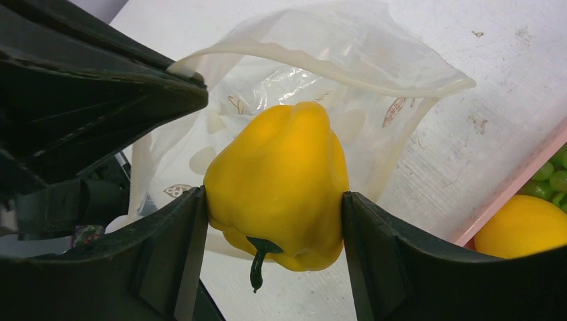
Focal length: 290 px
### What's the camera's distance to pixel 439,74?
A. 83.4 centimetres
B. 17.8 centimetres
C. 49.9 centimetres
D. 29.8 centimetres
D. 29.8 centimetres

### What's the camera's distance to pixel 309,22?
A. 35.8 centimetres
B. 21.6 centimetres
A. 35.8 centimetres

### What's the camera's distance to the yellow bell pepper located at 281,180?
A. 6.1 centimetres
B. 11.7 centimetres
B. 11.7 centimetres

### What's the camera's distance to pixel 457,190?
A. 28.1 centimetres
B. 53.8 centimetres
A. 28.1 centimetres

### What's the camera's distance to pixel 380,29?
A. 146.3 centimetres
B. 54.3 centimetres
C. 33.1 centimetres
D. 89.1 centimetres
C. 33.1 centimetres

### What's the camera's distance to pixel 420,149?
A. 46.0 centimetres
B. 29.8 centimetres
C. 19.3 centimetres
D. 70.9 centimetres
B. 29.8 centimetres

